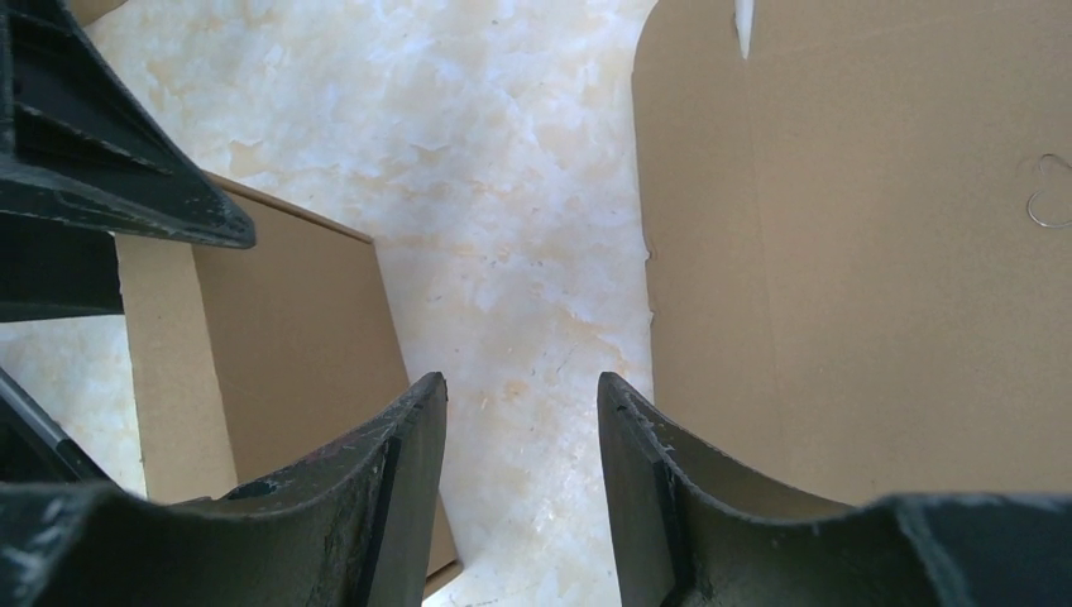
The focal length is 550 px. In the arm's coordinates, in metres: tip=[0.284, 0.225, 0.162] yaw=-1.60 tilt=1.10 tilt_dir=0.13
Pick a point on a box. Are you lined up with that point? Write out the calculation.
Box: pixel (266, 354)
Spot straight below the gripper: (609, 402)
Gap right in the image ~ -0.126 m
Gap up in the image ~ 0.015 m
Image right, in the arm's axes = (cos(yaw), sin(yaw)) = (cos(-1.60), sin(-1.60)) = (-0.029, -1.000)
Image up, in the arm's axes = (-sin(yaw), cos(yaw)) = (1.000, -0.029)
Move = gap right * image right + gap up * image up = -0.126 * (-0.029, -1.000) + 0.015 * (1.000, -0.029) = (0.019, 0.126) m
New position = tip + move = (0.284, 0.225) + (0.019, 0.126) = (0.303, 0.351) m
Length of the move = sqrt(0.019**2 + 0.126**2) = 0.127 m
Lined up (within 0.02 m)? 0.127 >= 0.02, so no
